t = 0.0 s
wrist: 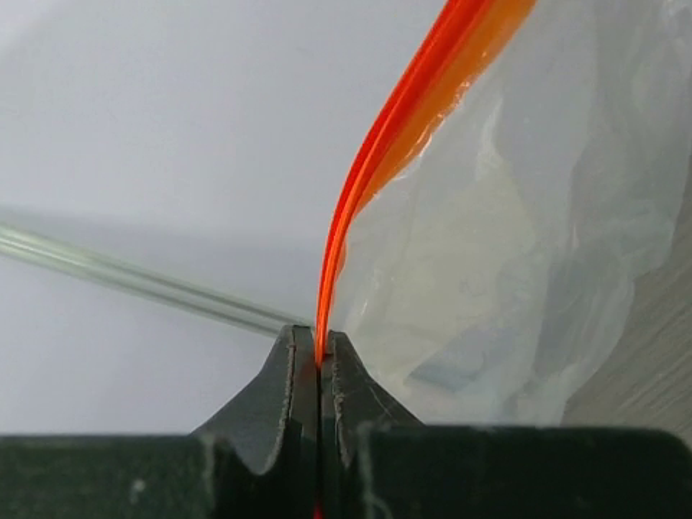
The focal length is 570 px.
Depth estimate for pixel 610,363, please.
21.4 inches.
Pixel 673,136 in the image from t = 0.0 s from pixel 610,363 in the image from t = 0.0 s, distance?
8.7 inches.
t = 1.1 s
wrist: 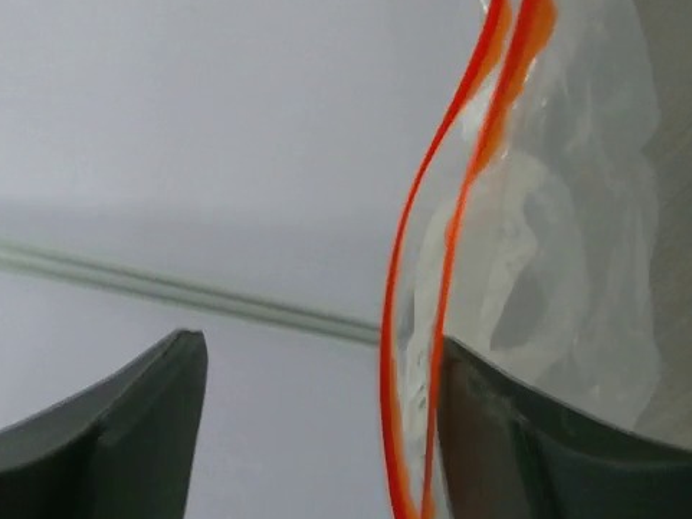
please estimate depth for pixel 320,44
22.7 inches.
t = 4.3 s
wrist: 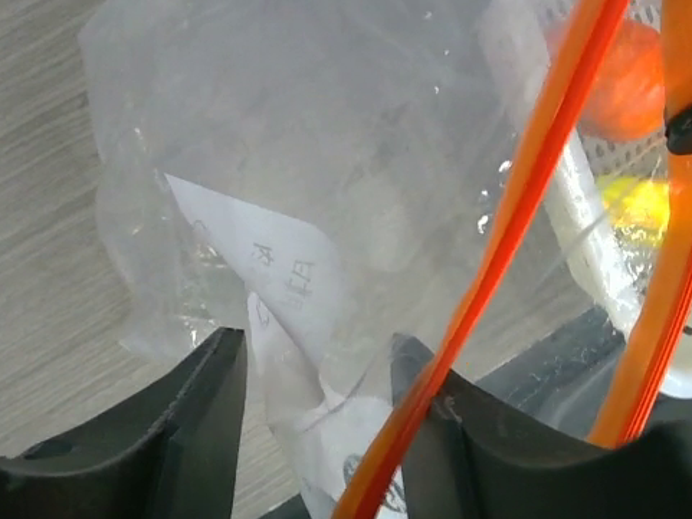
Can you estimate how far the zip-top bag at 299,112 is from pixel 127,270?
5.3 inches.
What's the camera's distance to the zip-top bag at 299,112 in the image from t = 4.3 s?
13.0 inches.
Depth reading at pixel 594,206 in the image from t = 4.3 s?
10.6 inches.
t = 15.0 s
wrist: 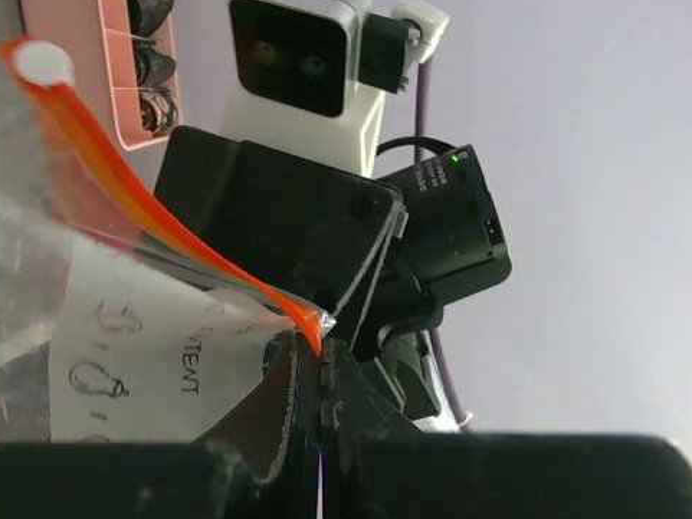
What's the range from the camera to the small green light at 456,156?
10.2 inches.
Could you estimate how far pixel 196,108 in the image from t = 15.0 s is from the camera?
30.8 inches.
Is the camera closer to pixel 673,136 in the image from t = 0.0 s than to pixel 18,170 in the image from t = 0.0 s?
Yes.
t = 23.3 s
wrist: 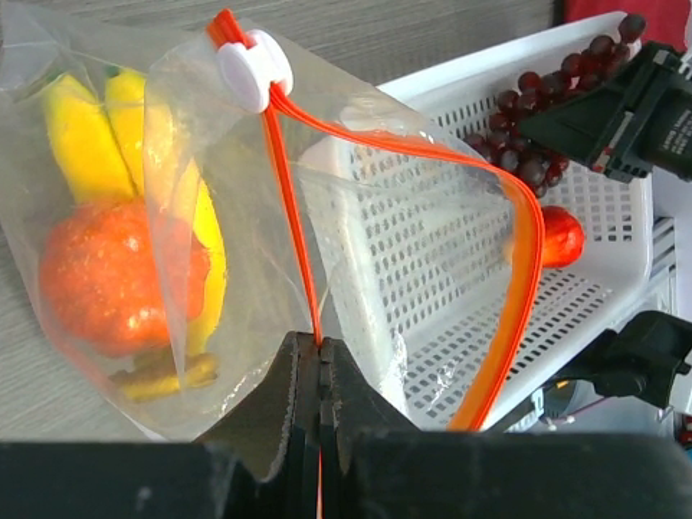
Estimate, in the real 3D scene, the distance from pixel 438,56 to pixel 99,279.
14.1 inches.
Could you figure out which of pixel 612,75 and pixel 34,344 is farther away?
Pixel 612,75.
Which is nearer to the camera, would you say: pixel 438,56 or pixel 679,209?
Pixel 438,56.
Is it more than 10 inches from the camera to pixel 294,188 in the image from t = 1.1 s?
Yes.
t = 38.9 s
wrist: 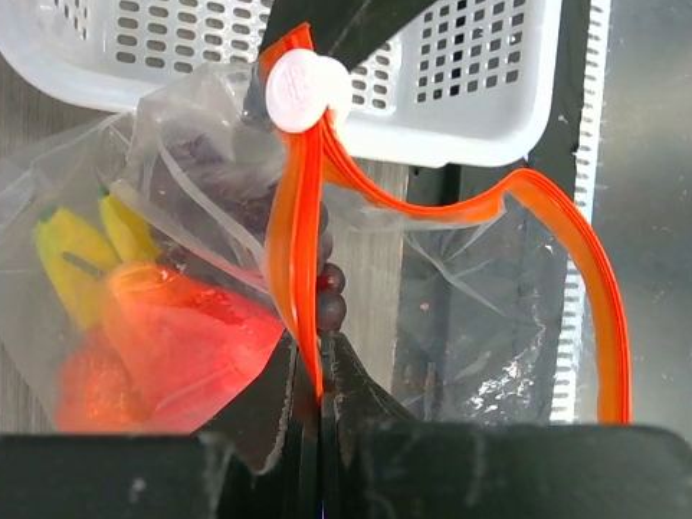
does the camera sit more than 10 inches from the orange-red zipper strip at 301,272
No.
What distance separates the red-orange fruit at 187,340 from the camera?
8.6 inches.
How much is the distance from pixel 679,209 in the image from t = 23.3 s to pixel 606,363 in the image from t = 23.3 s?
14.7 inches.
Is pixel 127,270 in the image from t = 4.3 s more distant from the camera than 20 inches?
No.
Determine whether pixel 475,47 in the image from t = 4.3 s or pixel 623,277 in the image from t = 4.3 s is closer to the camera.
Pixel 623,277 in the image from t = 4.3 s.
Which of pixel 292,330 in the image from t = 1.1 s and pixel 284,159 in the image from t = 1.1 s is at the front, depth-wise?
Pixel 284,159 in the image from t = 1.1 s.
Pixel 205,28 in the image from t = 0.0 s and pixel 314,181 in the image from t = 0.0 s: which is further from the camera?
Pixel 314,181 in the image from t = 0.0 s.
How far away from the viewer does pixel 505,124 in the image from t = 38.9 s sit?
12.0 inches.
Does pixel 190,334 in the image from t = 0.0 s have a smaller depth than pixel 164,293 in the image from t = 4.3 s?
No.
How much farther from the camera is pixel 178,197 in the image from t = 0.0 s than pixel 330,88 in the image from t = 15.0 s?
19.3 inches.
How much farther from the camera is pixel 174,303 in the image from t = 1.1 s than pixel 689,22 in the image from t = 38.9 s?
11.5 inches.
